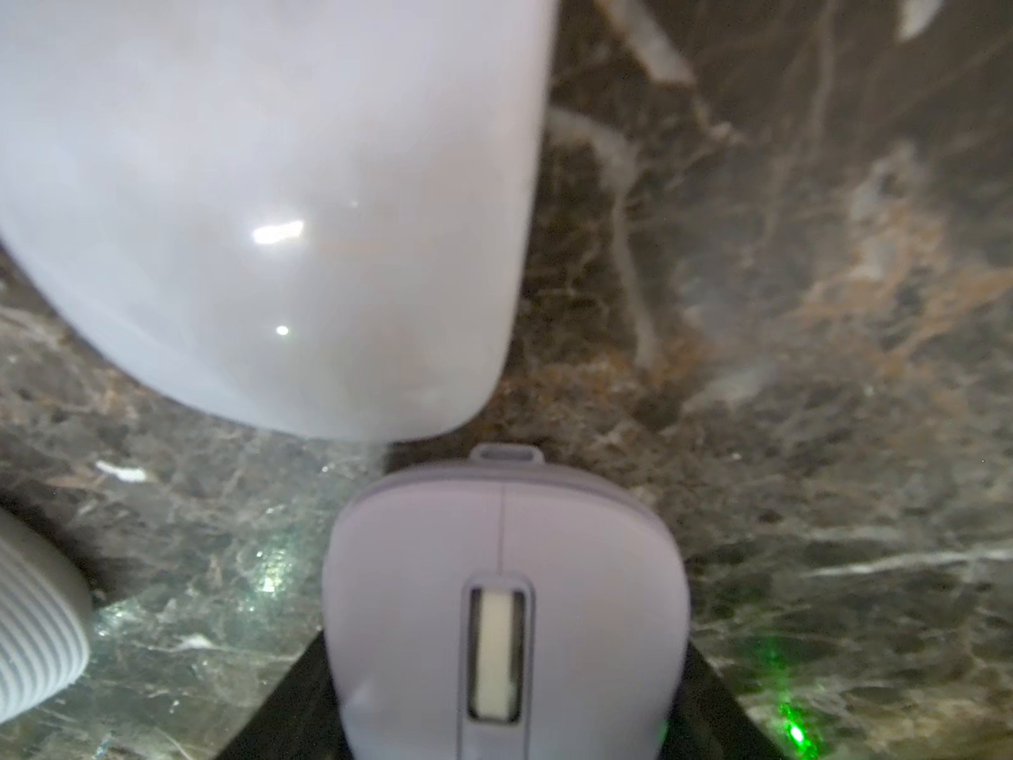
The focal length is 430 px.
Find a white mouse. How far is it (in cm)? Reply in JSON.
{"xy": [508, 584], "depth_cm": 6.1}
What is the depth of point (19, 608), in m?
0.091
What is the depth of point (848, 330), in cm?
6.2
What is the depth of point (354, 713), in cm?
6.4
